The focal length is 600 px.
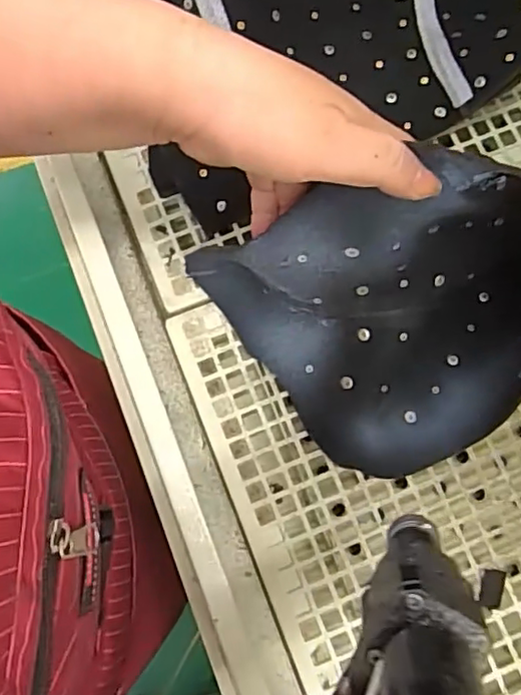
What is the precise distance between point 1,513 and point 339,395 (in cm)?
20.6

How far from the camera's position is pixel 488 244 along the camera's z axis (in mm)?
330

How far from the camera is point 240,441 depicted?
36.8 cm

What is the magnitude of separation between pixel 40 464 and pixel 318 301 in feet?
0.567

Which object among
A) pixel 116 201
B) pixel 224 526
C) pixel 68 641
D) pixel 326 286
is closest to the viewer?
pixel 68 641

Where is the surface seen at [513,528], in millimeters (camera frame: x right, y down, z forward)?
(150, 107, 356)

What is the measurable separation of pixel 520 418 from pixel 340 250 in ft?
0.552

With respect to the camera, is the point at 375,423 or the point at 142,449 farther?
the point at 142,449

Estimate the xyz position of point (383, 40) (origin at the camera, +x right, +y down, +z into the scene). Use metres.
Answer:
(0.083, -0.208, 0.402)

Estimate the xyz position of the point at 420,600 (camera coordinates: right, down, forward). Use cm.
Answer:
(4.8, 7.5, 18.0)

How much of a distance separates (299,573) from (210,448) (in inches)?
3.50

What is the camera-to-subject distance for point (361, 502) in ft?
1.177

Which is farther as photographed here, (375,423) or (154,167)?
(154,167)

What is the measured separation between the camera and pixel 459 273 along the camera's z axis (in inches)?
13.20

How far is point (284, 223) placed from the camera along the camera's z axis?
0.285 metres

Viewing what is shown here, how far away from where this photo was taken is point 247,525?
35.8 cm

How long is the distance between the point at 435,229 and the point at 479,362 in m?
0.103

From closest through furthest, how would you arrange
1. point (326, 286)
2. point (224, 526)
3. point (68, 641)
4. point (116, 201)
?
point (68, 641) → point (326, 286) → point (224, 526) → point (116, 201)

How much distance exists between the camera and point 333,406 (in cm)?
34.9

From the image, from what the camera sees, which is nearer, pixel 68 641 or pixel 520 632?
pixel 68 641

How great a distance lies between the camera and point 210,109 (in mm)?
226

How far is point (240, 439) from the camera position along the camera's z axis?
369 mm

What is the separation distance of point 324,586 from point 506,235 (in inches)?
8.85
